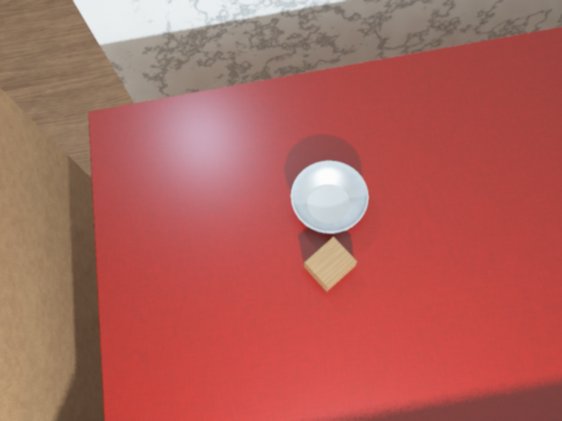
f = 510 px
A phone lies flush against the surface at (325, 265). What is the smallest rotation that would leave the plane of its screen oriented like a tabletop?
0 deg.

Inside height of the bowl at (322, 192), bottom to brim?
3.4 centimetres.

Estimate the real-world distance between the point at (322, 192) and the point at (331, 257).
12.6 centimetres.

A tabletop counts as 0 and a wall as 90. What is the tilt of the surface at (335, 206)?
0 deg.

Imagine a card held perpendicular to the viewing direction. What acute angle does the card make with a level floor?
19 deg.

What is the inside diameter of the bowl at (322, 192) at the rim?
11.9 centimetres.

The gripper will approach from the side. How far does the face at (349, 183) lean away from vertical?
47 deg.

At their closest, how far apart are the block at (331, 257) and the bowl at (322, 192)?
0.6 centimetres.

